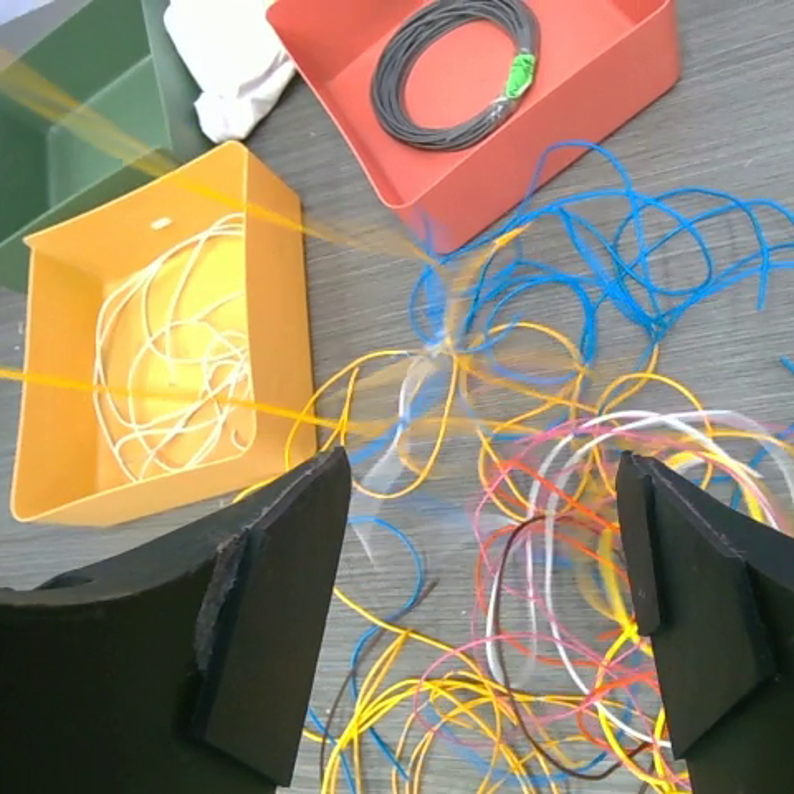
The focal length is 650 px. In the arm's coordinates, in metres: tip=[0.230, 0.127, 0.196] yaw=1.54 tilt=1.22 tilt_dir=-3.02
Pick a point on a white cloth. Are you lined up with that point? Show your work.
White cloth: at (230, 48)
Spot straight below the gripper: (634, 545)
Offset right in the image ~ -0.250 m
Offset up in the image ~ 0.342 m
Image right, in the arm's axes = (cos(yaw), sin(yaw)) = (cos(1.54), sin(1.54)) = (0.031, 1.000)
Image up, in the arm's axes = (-sin(yaw), cos(yaw)) = (-1.000, 0.031)
Move = offset right * image right + offset up * image up = -0.250 * (0.031, 1.000) + 0.342 * (-1.000, 0.031) = (-0.350, -0.239) m
Target = tip + move = (0.230, 0.127) + (-0.350, -0.239) = (-0.120, -0.112) m
Length of the move = sqrt((-0.350)**2 + (-0.239)**2) = 0.424 m
Lined up (within 0.02 m)? 0.424 >= 0.02, so no
